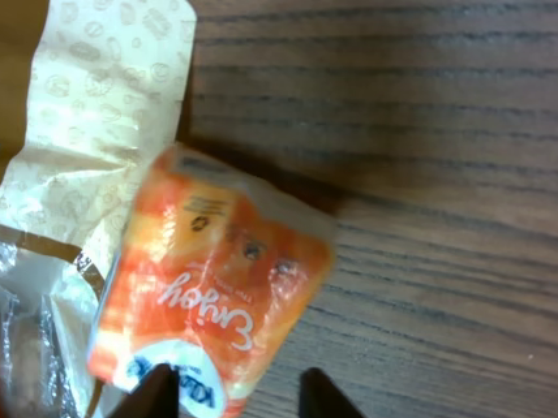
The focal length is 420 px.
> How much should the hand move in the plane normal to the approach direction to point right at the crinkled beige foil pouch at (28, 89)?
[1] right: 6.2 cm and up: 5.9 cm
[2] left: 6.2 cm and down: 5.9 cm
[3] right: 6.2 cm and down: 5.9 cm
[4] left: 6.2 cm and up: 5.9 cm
[4]
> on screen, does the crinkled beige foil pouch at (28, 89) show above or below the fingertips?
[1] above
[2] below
[1]
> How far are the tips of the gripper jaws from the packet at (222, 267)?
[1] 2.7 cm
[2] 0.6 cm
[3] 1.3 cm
[1]
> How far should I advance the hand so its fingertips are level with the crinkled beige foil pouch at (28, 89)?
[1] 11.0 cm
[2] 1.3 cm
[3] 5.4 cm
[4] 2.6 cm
[3]
